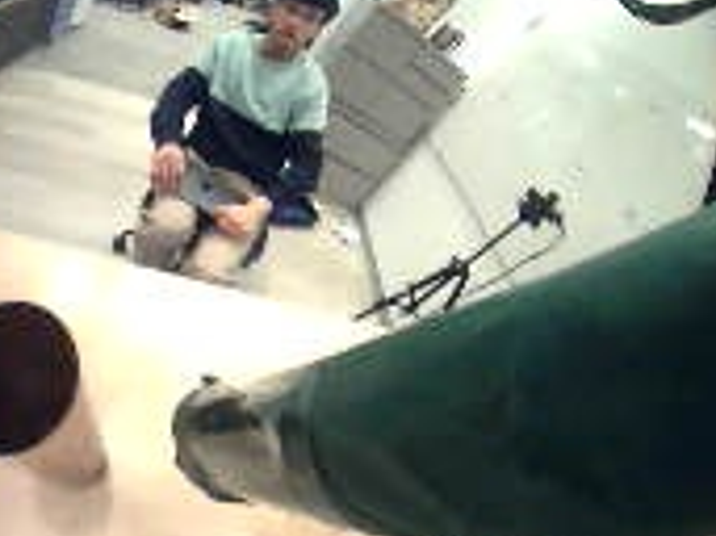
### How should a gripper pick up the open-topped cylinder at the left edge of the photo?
Grip it gently around its sides and keep it upright.

### How much is the distance from the spot at (131,274) to the spot @ (609,374), in centimetres?
62.3 centimeters.

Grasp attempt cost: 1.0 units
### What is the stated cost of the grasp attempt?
1.0 units

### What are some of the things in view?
A seated person, a black tripod, grey cabinets, a dark-mouthed cylinder and a large green object

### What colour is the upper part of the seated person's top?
Light mint green

